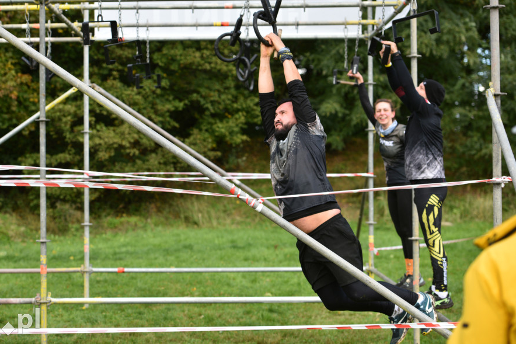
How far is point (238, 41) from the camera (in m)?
6.945
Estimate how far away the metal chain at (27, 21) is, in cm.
964.1
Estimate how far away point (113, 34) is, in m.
8.445
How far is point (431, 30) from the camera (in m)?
6.652
